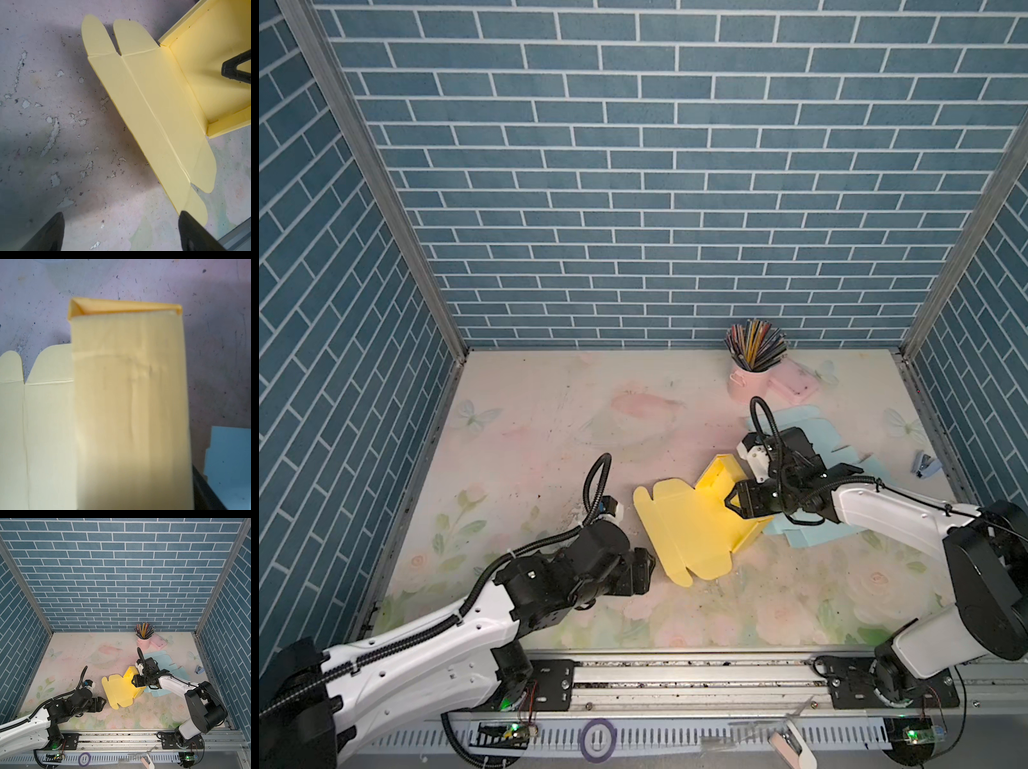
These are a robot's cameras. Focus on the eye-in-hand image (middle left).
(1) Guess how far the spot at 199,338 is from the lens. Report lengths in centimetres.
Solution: It's about 12.4 centimetres away.
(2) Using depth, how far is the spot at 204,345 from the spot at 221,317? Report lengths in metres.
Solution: 0.027 metres
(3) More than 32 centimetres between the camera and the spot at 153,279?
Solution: no
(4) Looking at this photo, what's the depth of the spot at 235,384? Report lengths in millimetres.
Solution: The depth is 106 millimetres.
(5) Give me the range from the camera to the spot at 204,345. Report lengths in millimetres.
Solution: 122 millimetres from the camera.
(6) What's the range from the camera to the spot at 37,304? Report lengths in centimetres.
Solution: 27.2 centimetres or so.
